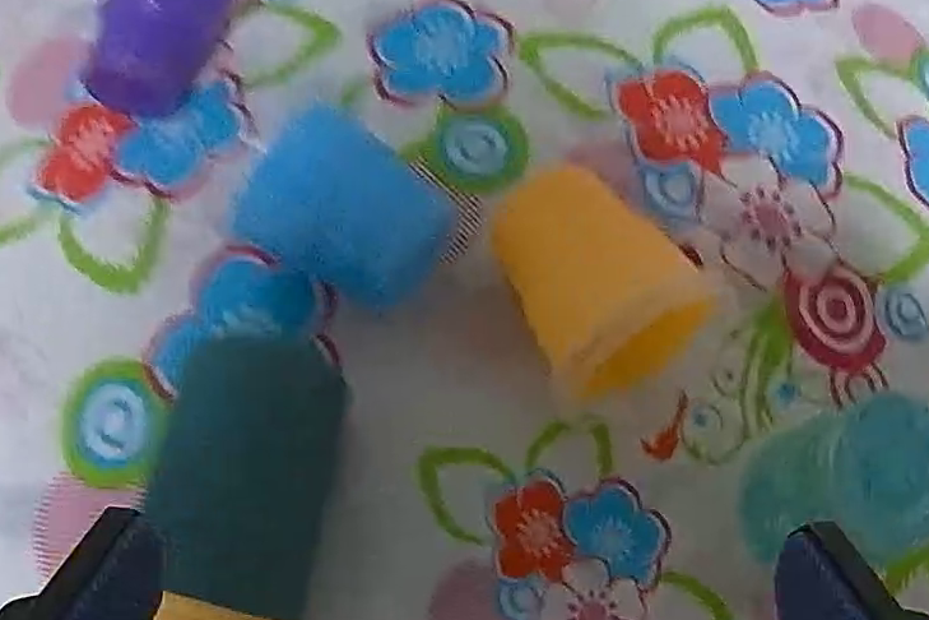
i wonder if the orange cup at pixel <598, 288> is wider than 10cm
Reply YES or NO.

NO.

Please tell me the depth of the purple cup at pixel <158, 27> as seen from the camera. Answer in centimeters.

34.2cm.

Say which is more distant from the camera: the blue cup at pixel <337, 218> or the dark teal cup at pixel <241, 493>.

The blue cup.

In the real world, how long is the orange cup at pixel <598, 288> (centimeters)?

9.5cm.

